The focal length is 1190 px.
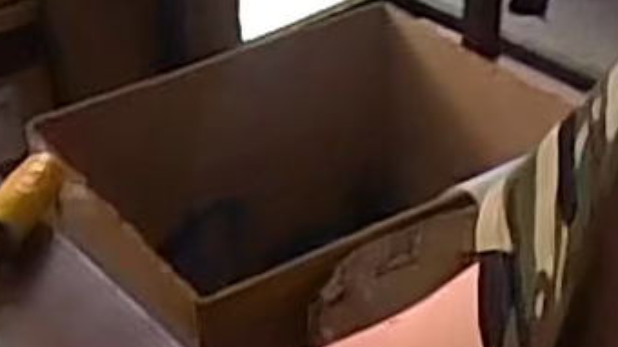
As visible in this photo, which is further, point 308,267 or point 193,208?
point 193,208

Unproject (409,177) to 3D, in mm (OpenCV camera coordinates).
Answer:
(159, 6, 1910)

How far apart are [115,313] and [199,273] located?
95.6 cm

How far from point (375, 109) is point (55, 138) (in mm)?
516

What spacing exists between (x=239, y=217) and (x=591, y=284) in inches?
56.79

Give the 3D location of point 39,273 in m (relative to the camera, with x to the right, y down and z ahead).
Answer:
(-0.193, 0.072, 0.836)

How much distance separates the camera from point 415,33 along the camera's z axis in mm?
1762

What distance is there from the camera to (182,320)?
1152 mm

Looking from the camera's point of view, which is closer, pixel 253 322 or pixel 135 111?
pixel 253 322

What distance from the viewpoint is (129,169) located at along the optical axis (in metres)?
1.590

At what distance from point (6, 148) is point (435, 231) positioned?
122.9 centimetres

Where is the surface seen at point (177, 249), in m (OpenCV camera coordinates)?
(-0.191, 0.111, 1.715)

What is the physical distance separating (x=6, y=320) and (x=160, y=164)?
2.679 ft

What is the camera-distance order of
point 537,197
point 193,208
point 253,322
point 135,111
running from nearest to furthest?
point 537,197 < point 253,322 < point 135,111 < point 193,208

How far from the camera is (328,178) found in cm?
181.0

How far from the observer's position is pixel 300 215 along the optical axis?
1816mm

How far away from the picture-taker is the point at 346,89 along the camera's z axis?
5.678 feet

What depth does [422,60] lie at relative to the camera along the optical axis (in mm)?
1803

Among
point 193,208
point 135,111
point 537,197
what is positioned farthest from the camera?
point 193,208

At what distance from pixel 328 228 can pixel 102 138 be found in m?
0.470

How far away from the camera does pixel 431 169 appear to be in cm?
193.4

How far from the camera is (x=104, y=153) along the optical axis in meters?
1.542

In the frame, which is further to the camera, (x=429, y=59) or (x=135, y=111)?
(x=429, y=59)
